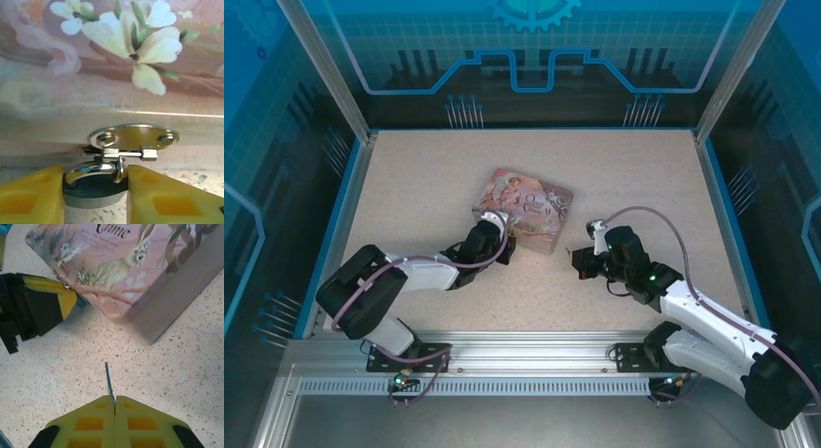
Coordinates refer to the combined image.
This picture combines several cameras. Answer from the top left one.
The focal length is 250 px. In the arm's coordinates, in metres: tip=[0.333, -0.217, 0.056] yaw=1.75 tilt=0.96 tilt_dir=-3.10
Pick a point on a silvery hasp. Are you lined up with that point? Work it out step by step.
Silvery hasp: at (134, 140)
Going straight down, the gripper lands at: (95, 179)
Offset right in the picture ≈ 0.004 m
Offset up in the picture ≈ 0.006 m
Picture right, in the arm's axes = (cos(yaw), sin(yaw)) = (cos(1.75), sin(1.75)) = (-0.178, 0.984)
Picture up, in the arm's axes = (-sin(yaw), cos(yaw)) = (-0.984, -0.178)
Move = offset right × picture right + offset up × picture up = 0.004 × (-0.178, 0.984) + 0.006 × (-0.984, -0.178) = (-0.007, 0.003) m
Goal = tip + move = (0.333, -0.217) + (-0.007, 0.003) = (0.326, -0.214) m
Length of the move = √((-0.007)² + 0.003²) = 0.008 m
Lined up (within 0.02 m)? 0.008 < 0.02, so yes
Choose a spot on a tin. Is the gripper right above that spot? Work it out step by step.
Tin: at (79, 28)
Going straight down, the gripper lands at: (95, 179)
Offset right in the picture ≈ -0.012 m
Offset up in the picture ≈ 0.034 m
Picture right, in the arm's axes = (cos(yaw), sin(yaw)) = (cos(1.75), sin(1.75)) = (-0.178, 0.984)
Picture up, in the arm's axes = (-sin(yaw), cos(yaw)) = (-0.984, -0.178)
Move = offset right × picture right + offset up × picture up = -0.012 × (-0.178, 0.984) + 0.034 × (-0.984, -0.178) = (-0.031, -0.018) m
Goal = tip + move = (0.333, -0.217) + (-0.031, -0.018) = (0.302, -0.235) m
Length of the move = √((-0.031)² + (-0.018)²) = 0.036 m
Lined up (within 0.02 m)? 0.036 ≥ 0.02, so no
